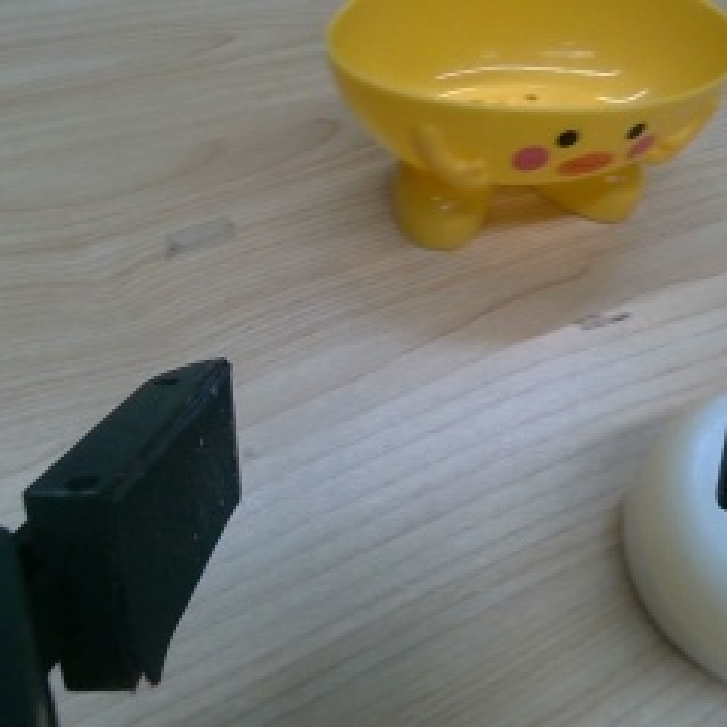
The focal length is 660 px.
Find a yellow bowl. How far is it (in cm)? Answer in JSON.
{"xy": [586, 113], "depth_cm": 16.4}
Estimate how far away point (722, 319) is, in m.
0.208
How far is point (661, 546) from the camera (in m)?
0.138
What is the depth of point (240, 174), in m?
0.218
